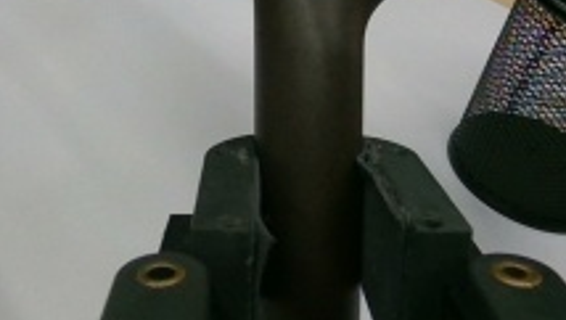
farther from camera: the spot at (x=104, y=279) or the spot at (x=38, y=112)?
The spot at (x=38, y=112)
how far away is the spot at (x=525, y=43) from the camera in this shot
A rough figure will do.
24cm
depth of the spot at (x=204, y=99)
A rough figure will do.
30cm
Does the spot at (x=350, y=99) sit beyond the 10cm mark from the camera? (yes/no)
No
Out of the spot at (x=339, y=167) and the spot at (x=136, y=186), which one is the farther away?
The spot at (x=136, y=186)
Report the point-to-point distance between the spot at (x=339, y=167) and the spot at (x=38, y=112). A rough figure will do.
22cm
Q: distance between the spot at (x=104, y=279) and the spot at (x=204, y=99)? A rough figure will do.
12cm
